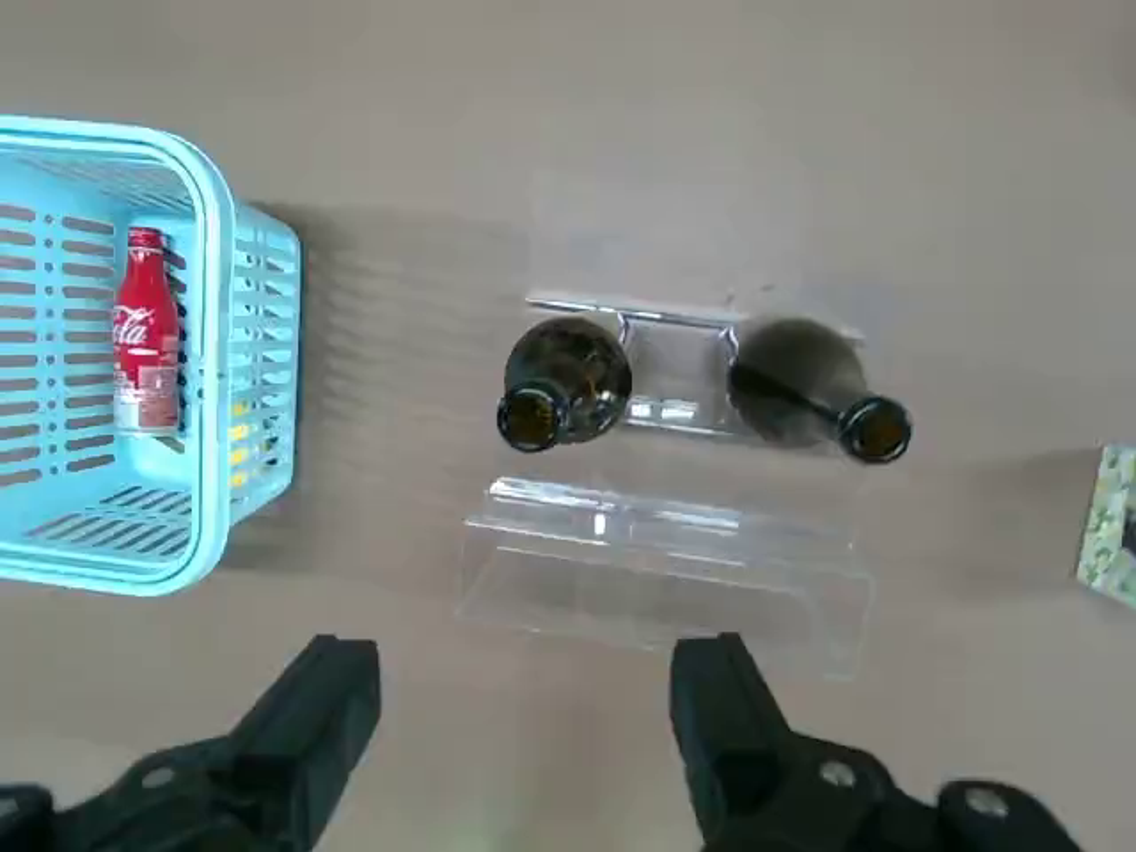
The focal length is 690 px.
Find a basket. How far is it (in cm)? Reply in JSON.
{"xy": [103, 510], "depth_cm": 59.2}
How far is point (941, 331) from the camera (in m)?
0.575
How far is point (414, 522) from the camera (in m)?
0.647
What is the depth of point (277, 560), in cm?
66.7
